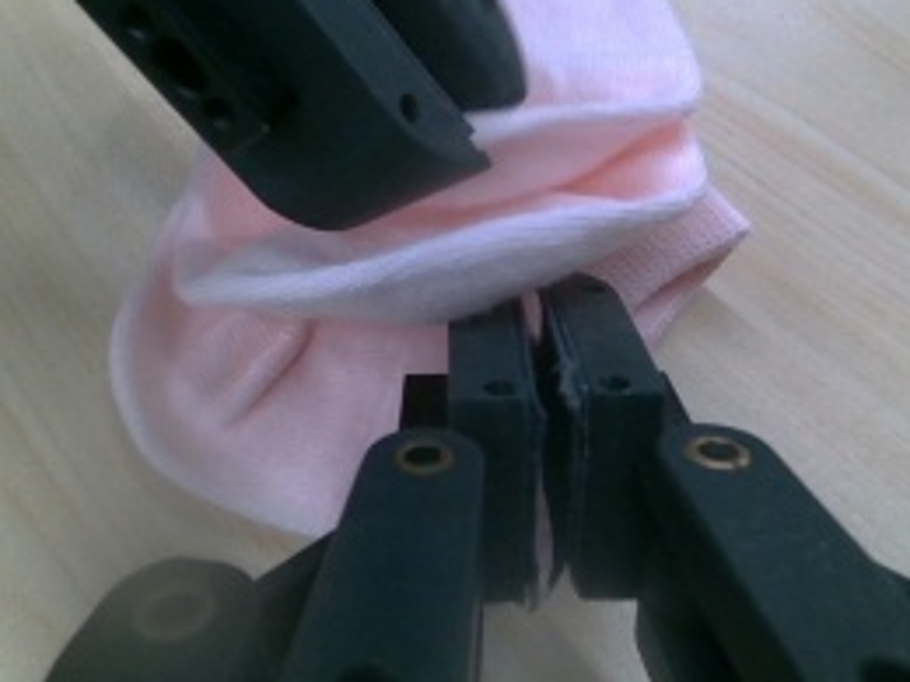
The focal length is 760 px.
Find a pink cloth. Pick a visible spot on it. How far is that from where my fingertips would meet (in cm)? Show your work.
Where the fingertips would meet: at (520, 334), depth ≈ 11.2 cm
Pink cloth: at (253, 421), depth ≈ 10.6 cm
Ahead = object depth - fingertip depth = 10.6 - 11.2 = -0.6 cm
Right of the fingertips ≈ -3.8 cm
Down from the fingertips ≈ 1.2 cm
Distance = sqrt(ahead^2 + right^2 + down^2) = sqrt((-0.6)^2 + (-3.8)^2 + 1.2^2) = 4.0 cm
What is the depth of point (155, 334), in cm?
11.4
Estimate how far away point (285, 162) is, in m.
0.077
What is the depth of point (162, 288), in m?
0.121
